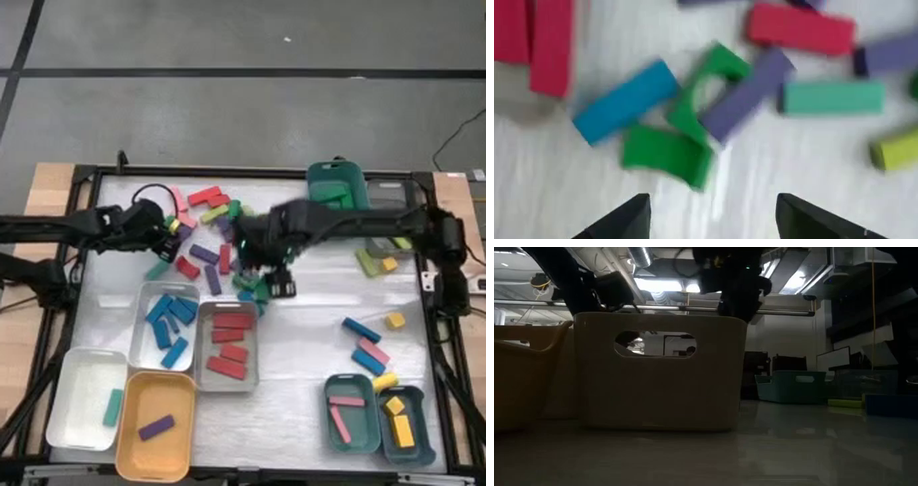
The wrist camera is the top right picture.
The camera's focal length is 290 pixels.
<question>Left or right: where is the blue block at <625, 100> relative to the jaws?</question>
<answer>Left</answer>
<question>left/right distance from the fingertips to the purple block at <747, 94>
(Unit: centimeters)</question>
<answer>Right 3.6 centimeters</answer>
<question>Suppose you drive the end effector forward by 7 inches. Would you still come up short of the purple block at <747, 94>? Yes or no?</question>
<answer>No</answer>
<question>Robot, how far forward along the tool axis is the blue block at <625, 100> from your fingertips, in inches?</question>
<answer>4.2 inches</answer>
